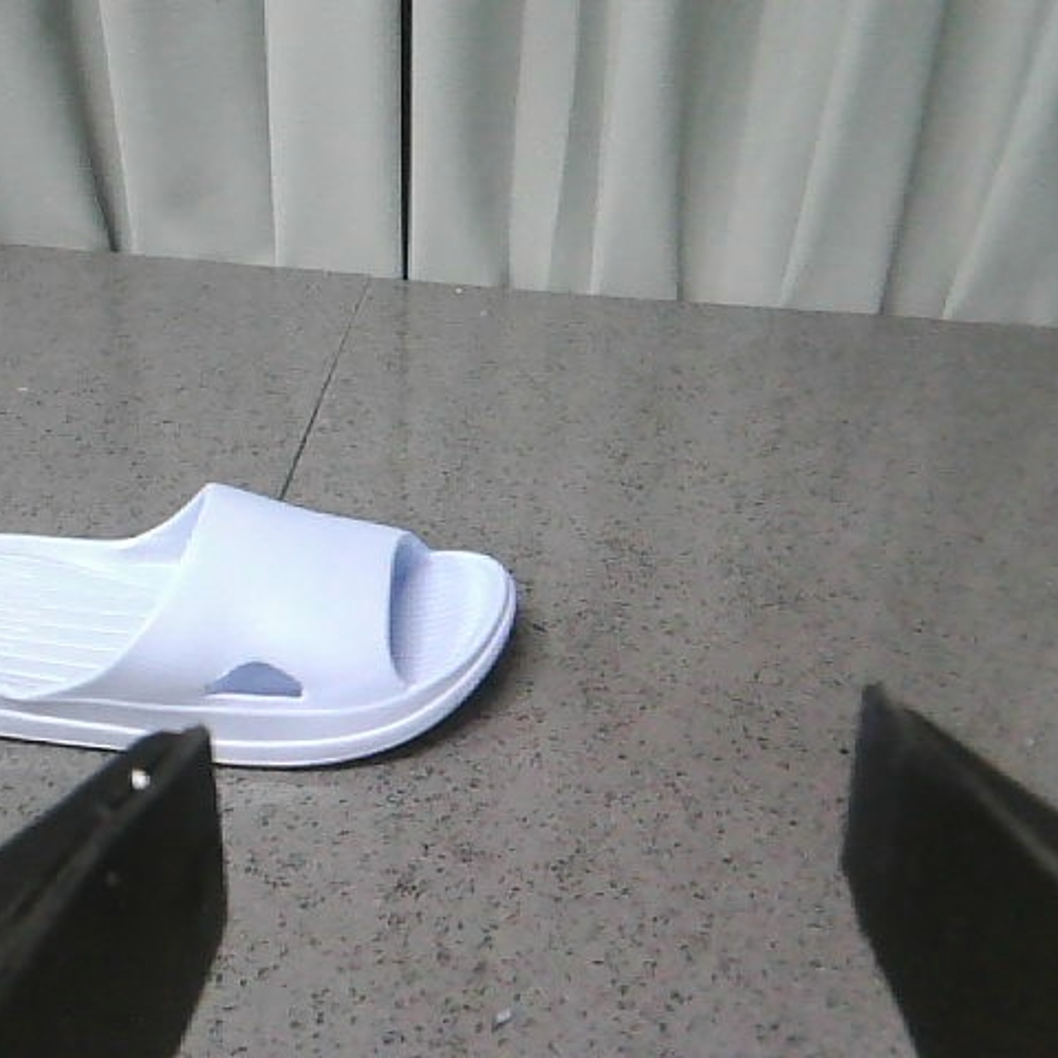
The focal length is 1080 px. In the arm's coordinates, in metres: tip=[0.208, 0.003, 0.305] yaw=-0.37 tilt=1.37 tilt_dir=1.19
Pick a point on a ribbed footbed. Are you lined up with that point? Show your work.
Ribbed footbed: at (14, 622)
Where the gripper would land if it went straight down: below the picture
Gap right in the picture: about -0.178 m
Gap up in the picture: about 0.229 m
Picture right, in the arm's axes = (cos(yaw), sin(yaw)) = (cos(-0.37), sin(-0.37)) = (0.932, -0.362)
Picture up, in the arm's axes = (-sin(yaw), cos(yaw)) = (0.362, 0.932)
Move = gap right * picture right + gap up * picture up = -0.178 * (0.932, -0.362) + 0.229 * (0.362, 0.932) = (-0.083, 0.278) m
Goal = tip + move = (0.208, 0.003) + (-0.083, 0.278) = (0.125, 0.281) m
Distance to move = sqrt((-0.083)^2 + 0.278^2) = 0.290 m
Lined up (within 0.02 m)? 0.290 >= 0.02, so no
